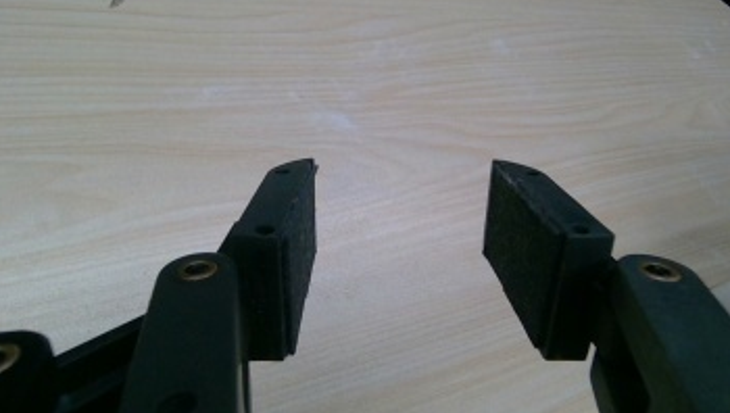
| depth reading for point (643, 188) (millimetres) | 288 |
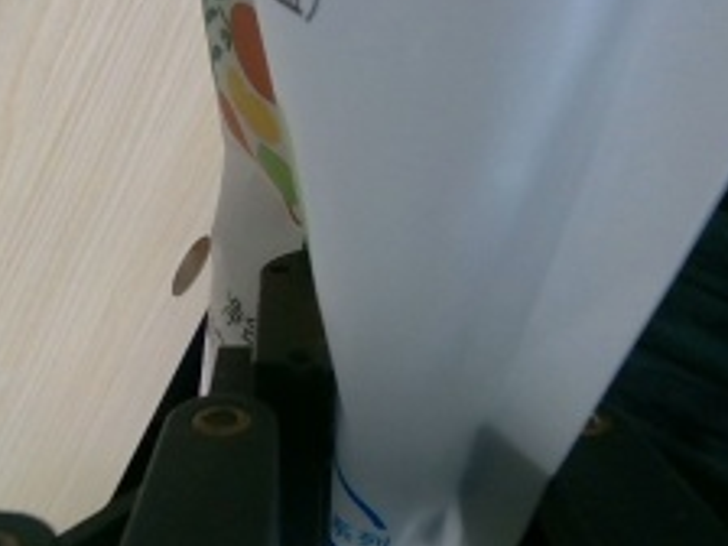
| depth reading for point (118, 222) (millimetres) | 361 |
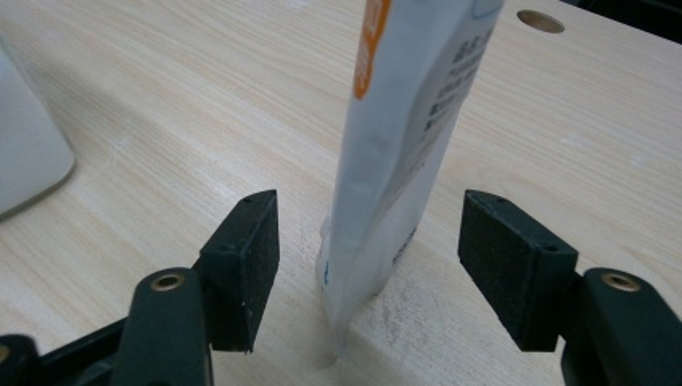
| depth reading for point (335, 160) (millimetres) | 192 |
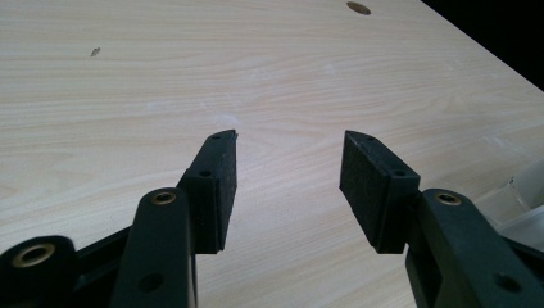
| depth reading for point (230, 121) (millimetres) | 256 |
